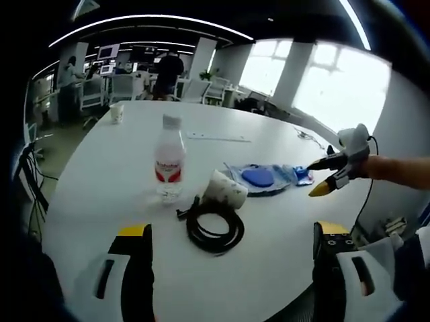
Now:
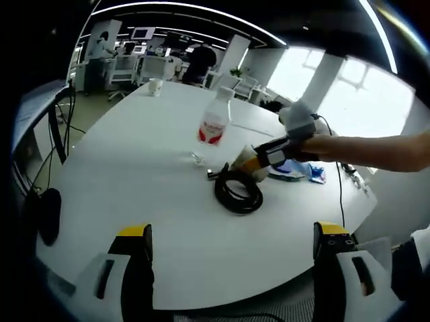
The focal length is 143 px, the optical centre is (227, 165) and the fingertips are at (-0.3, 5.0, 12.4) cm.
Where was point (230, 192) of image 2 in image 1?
[205, 232]
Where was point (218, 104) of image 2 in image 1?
[168, 136]
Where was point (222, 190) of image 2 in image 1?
[197, 231]
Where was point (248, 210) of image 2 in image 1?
[230, 245]
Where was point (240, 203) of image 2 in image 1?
[218, 241]
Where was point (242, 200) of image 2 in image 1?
[220, 237]
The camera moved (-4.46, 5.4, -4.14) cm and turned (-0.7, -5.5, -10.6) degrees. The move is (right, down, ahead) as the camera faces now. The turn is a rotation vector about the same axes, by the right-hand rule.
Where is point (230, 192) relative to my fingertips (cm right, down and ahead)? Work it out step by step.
Match in image 1: (205, 232)
Lens distortion: too large to triangulate
Estimated depth ≈ 28.0 cm
Right of the camera = (x − centre x) × depth / focal length = (230 − 227) × 28.0 / 143 = 0.6 cm
Down from the camera = (y − centre y) × depth / focal length = (192 − 165) × 28.0 / 143 = 5.3 cm
From the fingertips = (right, down, depth) − fingertips = (0.6, 5.3, 28.0) − (-0.3, 5.0, 12.4) = (0.9, 0.3, 15.6) cm
Between the fingers? no
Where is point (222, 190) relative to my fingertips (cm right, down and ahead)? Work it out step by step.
Match in image 1: (197, 231)
Lens distortion: too large to triangulate
Estimated depth ≈ 27.5 cm
Right of the camera ≈ -1.0 cm
Down from the camera ≈ 5.0 cm
From the fingertips = (right, down, depth) − fingertips = (-1.0, 5.0, 27.5) − (-0.3, 5.0, 12.4) = (-0.7, 0.0, 15.1) cm
Between the fingers? no
